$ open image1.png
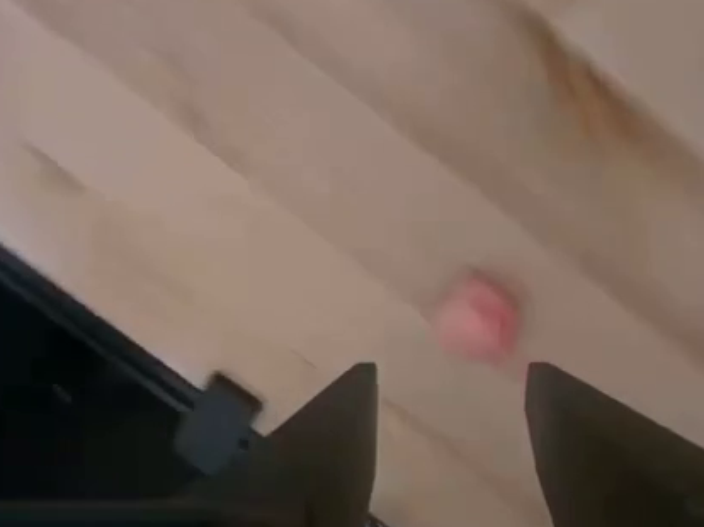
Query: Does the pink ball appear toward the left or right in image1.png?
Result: right
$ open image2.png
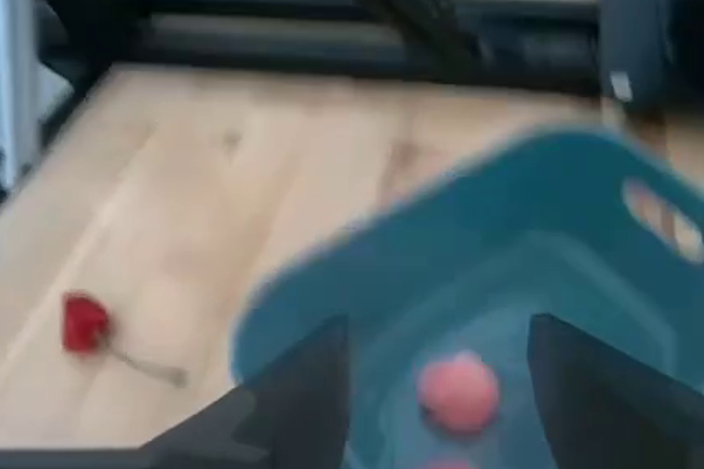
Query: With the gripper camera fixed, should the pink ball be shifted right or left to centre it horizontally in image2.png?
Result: left
